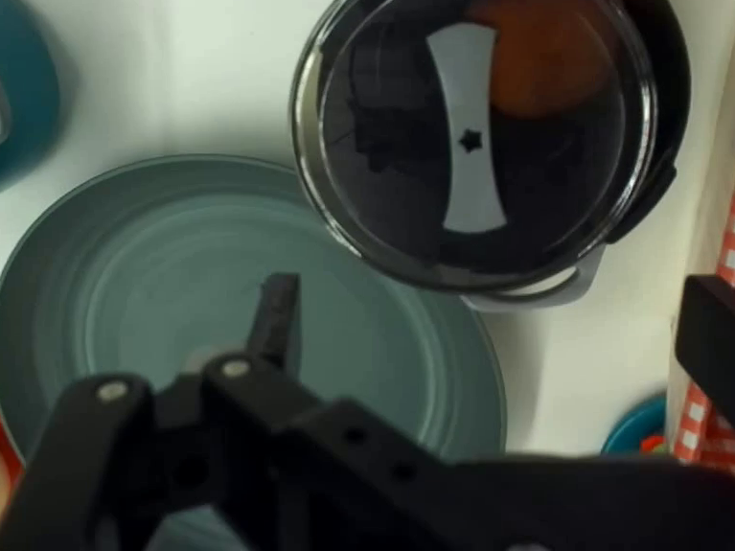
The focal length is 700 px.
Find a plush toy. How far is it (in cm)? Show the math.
Pixel: (546, 47)
Edges: (493, 58), (614, 26)
Span in pixels = sqrt((614 - 493)^2 + (58 - 26)^2) = 125 px
Real span ≈ 3.6 cm
Distance = focal length * real span / span in pixels = 700 * 3.6 / 125 = 20.2 cm
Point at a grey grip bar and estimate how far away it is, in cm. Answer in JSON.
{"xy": [468, 139], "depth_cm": 21.6}
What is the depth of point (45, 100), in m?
0.309
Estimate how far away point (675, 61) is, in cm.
20.9
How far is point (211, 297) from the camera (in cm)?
35.6
